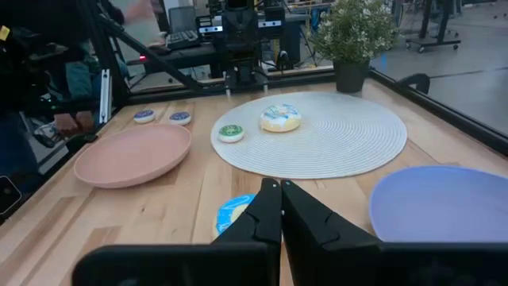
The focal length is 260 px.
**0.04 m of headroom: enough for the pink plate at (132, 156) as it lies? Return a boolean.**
True

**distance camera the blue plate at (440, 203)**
About 0.298 m

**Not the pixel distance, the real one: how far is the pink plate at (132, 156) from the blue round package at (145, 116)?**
About 0.188 m

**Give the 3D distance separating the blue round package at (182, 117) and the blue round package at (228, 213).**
About 0.362 m

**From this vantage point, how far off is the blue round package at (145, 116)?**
About 0.631 m

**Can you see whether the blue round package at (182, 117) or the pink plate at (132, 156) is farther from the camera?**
The blue round package

